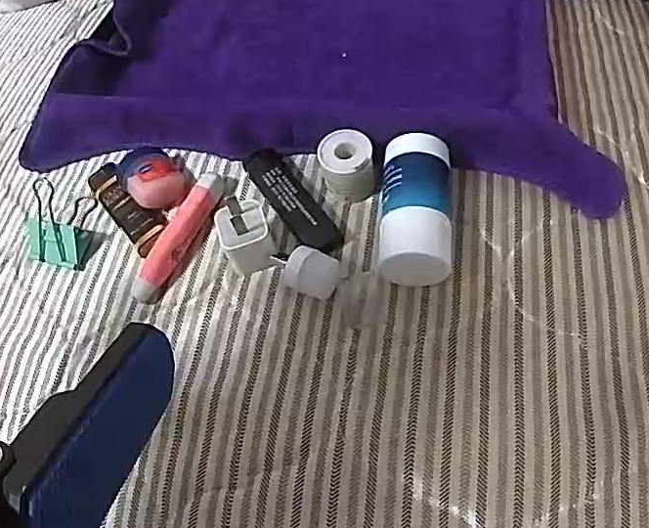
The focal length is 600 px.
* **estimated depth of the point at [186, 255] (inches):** 13.5
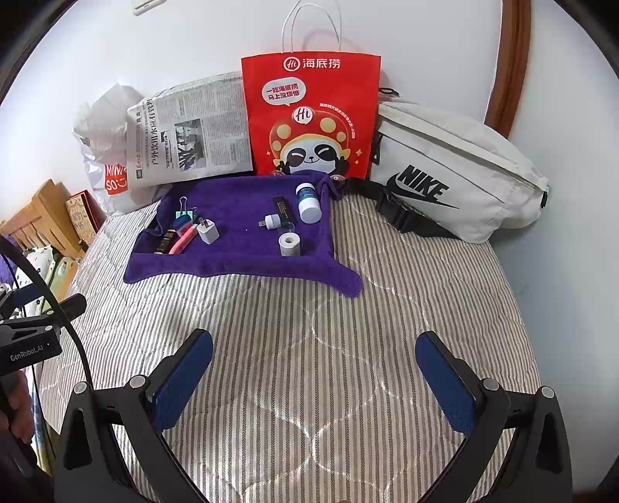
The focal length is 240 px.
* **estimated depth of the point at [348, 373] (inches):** 9.9
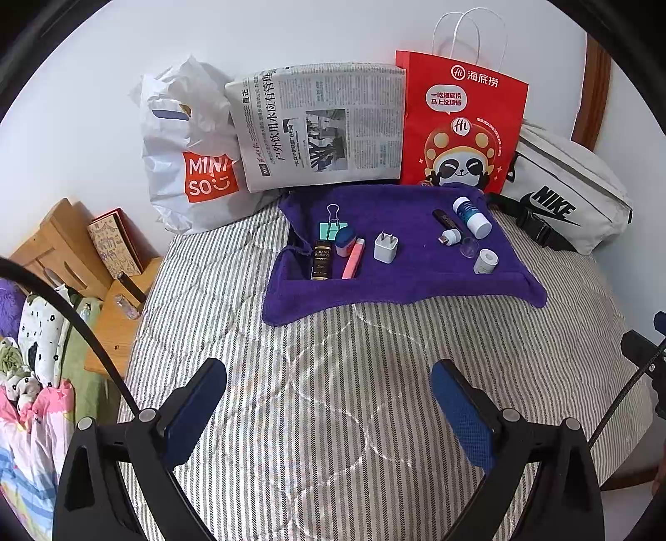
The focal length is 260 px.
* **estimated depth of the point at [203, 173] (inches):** 12.6
